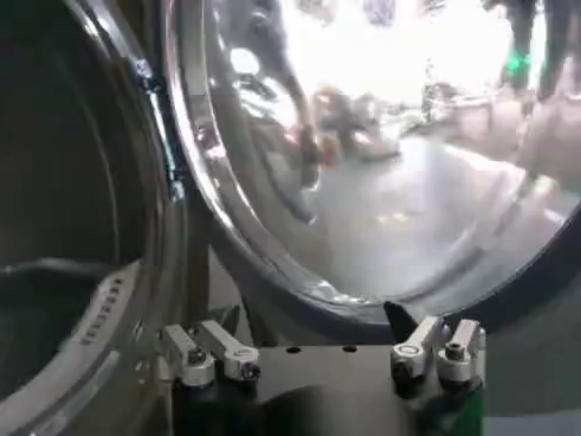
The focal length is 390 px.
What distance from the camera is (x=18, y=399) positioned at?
293 mm

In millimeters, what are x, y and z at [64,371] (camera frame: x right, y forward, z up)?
(-190, 329, -129)

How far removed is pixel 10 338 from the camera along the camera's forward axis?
1.902ft

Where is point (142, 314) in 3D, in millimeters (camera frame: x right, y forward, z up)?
(-153, 407, -100)

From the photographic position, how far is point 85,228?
64.9cm

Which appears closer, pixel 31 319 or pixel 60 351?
pixel 60 351

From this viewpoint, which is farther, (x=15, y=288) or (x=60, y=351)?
(x=15, y=288)

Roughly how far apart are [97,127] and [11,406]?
42.9cm

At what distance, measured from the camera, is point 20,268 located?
537 millimetres

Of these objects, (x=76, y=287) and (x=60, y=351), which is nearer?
(x=60, y=351)

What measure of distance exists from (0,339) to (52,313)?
0.097 metres

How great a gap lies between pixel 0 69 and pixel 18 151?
12.8 centimetres

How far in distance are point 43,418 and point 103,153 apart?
429 mm

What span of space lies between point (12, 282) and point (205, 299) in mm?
286

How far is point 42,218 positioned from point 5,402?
1.504 feet

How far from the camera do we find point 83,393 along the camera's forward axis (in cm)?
31.6

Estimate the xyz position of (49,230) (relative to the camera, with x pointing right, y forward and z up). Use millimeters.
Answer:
(-412, 672, -21)

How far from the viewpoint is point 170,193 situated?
19.28 inches

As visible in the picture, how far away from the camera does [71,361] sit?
340mm

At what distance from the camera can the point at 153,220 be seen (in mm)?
466

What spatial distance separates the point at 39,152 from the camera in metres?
0.649
